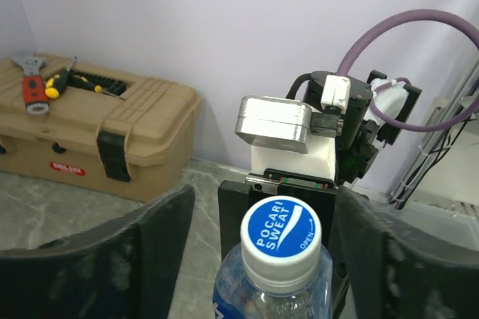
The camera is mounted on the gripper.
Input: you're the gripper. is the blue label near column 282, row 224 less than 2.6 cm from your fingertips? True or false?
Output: False.
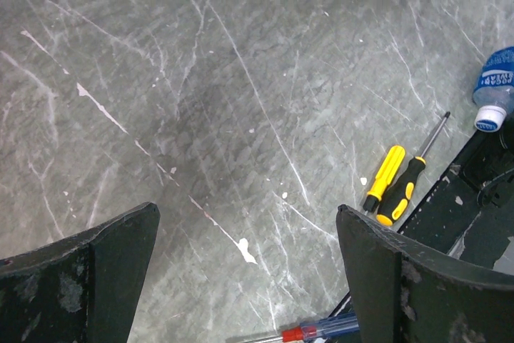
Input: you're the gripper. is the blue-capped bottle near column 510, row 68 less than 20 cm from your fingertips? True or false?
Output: False.
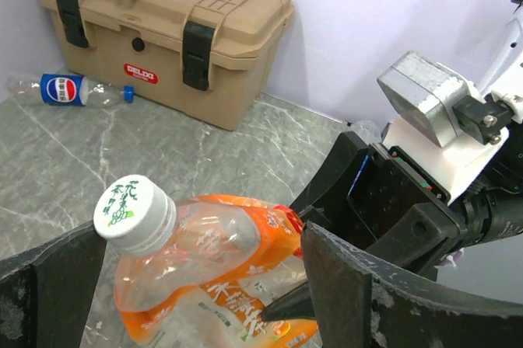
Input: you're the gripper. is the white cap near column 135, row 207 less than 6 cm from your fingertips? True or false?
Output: True.
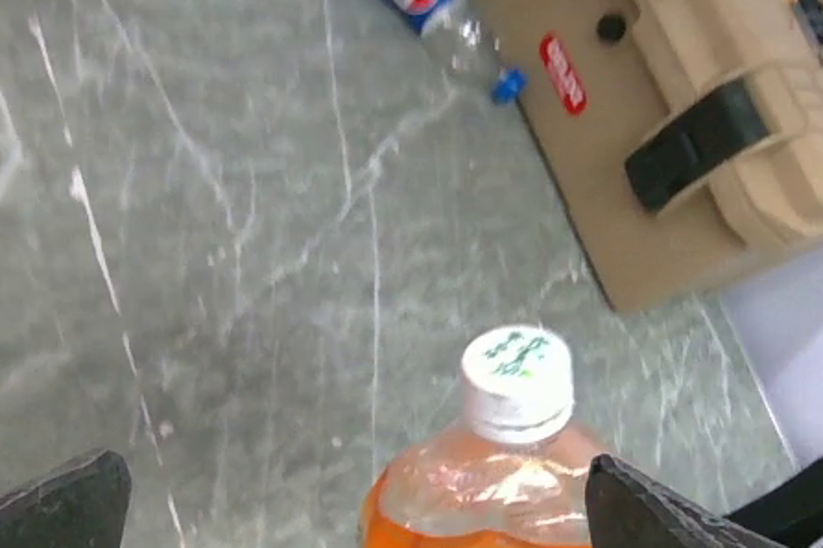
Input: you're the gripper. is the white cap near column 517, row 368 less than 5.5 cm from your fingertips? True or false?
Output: False.
